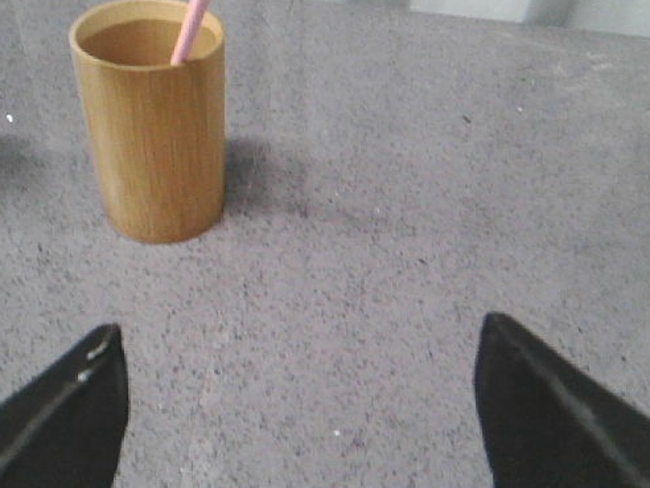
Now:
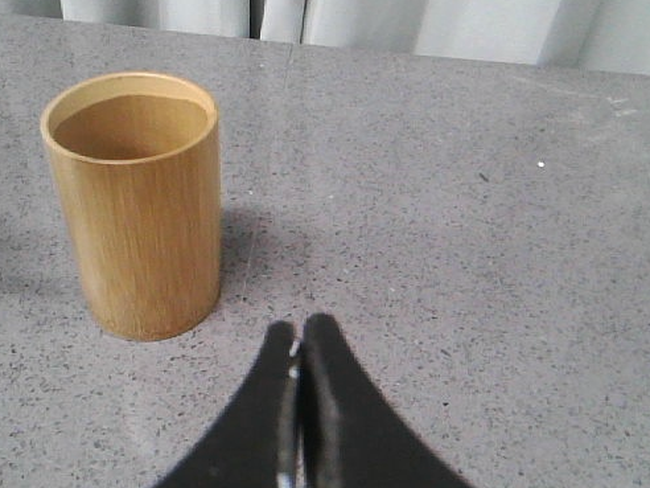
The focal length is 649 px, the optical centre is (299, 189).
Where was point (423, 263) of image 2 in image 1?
[407, 189]
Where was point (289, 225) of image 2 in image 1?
[287, 154]
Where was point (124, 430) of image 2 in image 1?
[139, 313]
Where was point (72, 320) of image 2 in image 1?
[91, 226]
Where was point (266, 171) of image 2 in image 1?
[266, 108]
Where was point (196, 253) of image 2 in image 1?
[203, 162]
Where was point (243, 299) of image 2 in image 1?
[244, 213]
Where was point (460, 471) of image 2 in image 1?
[430, 354]
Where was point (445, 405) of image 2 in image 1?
[420, 302]
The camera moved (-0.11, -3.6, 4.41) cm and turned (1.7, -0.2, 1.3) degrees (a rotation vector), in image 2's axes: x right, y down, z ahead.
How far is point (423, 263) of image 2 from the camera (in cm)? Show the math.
Same point in image 1: (407, 189)
Lens distortion: small
Without the rotation = (407, 189) rotated by (-1.7, 0.2, -1.3) degrees = (410, 206)
Parallax in y = 206 - 263 = -57 px
Pixels from centre = 206 - 189 = 17 px
Depth = (focal length * move down - pixels from centre * move ahead) / parallax = (649 * (-3.6) - 17 * 4.41) / (-57) = (-2336.4 - 74.97) / (-57) = -2411.37 / (-57) = 42.3 cm
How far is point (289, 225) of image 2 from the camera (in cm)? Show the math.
Same point in image 1: (287, 154)
Lens distortion: small
Without the rotation = (287, 154) rotated by (-1.7, 0.2, -1.3) degrees = (289, 174)
Parallax in y = 174 - 225 = -51 px
Pixels from centre = 174 - 189 = -15 px
Depth = (focal length * move down - pixels from centre * move ahead) / parallax = (649 * (-3.6) - (-15) * 4.41) / (-51) = (-2336.4 - (-66.15)) / (-51) = -2270.25 / (-51) = 44.5 cm
